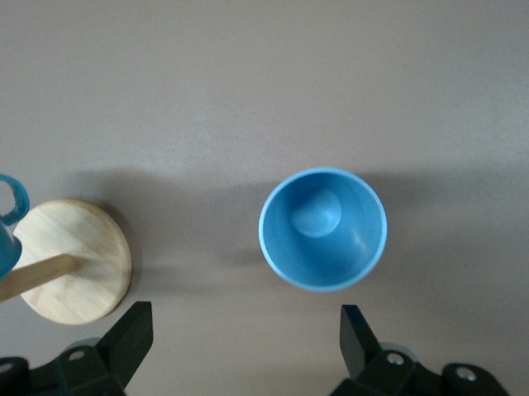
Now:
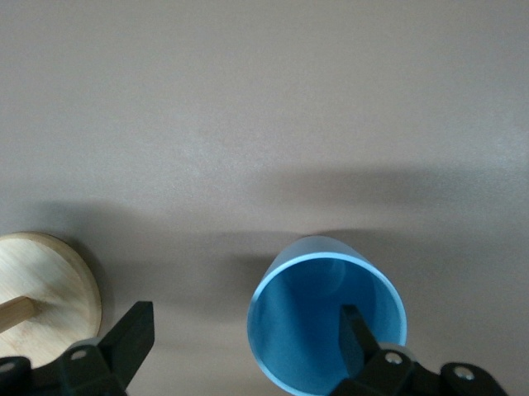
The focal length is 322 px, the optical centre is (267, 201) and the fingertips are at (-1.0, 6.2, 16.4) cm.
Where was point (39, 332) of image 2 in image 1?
[79, 285]
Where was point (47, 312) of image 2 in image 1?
[86, 266]
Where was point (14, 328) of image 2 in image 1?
[57, 282]
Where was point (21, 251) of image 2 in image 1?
[61, 214]
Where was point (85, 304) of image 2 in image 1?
[118, 258]
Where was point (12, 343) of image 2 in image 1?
[57, 295]
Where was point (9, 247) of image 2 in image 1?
[50, 212]
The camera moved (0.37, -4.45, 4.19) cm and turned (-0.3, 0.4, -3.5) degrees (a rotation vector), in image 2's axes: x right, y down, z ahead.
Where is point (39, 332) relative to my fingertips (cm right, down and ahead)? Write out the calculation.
In image 1: (79, 285)
Lens distortion: small
Corrected for the turn = (79, 285) rotated by (0.3, -0.4, 3.5) degrees = (71, 272)
Shift in y = 272 - 332 = -60 px
Pixels from centre = 272 - 201 = 71 px
Depth = (focal length * move down - pixels from centre * move ahead) / shift = (322 * (-4.45) - 71 * 4.19) / (-60) = (-1432.9 - 297.49) / (-60) = -1730.39 / (-60) = 28.8 cm
Right of the camera ~ -20.7 cm
Down from the camera ~ 11.9 cm
Offset = (right, down, depth) - fingertips = (-20.7, 11.9, 28.8) - (-1.0, 6.2, 16.4) = (-19.7, 5.7, 12.4) cm
Between the fingers? no
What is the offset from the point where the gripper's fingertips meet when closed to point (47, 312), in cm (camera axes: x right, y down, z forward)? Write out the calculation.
In image 1: (86, 266)
Lens distortion: small
Corrected for the turn = (86, 266) rotated by (0.3, -0.4, 3.5) degrees = (80, 253)
Shift in y = 253 - 312 = -59 px
Pixels from centre = 253 - 201 = 52 px
Depth = (focal length * move down - pixels from centre * move ahead) / shift = (322 * (-4.45) - 52 * 4.19) / (-59) = (-1432.9 - 217.88) / (-59) = -1650.78 / (-59) = 28.0 cm
Right of the camera ~ -19.4 cm
Down from the camera ~ 9.8 cm
Offset = (right, down, depth) - fingertips = (-19.4, 9.8, 28.0) - (-1.0, 6.2, 16.4) = (-18.4, 3.6, 11.6) cm
Between the fingers? no
